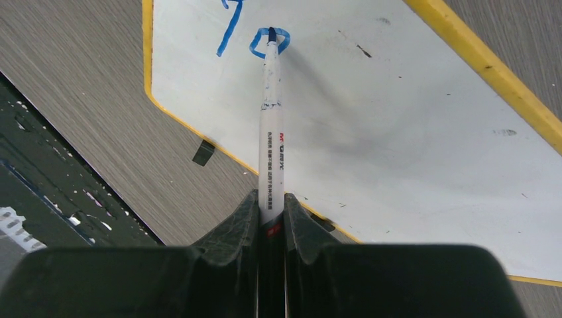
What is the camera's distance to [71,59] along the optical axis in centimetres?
25.5

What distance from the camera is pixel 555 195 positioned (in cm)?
12.2

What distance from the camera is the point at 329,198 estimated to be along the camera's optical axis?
0.246 meters

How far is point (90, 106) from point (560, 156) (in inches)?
13.05

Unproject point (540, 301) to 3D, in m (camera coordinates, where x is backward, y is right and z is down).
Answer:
(-0.387, 0.357, 0.189)

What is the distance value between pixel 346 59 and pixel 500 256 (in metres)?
0.175

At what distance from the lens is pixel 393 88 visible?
116mm

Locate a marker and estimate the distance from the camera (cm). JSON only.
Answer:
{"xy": [270, 119], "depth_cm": 11.8}

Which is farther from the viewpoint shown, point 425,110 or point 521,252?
point 521,252

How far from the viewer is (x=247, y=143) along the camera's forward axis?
9.09 inches

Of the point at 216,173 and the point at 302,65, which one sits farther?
the point at 216,173

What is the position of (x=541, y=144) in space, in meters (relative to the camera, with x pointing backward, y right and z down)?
(-0.105, 0.098, -0.007)

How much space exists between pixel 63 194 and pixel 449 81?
0.355 meters

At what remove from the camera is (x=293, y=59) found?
12.8cm

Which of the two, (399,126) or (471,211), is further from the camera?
(471,211)

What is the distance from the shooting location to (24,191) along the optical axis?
11.61 inches

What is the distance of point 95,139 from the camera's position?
0.282 metres

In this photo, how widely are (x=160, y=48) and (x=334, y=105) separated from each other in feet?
0.366
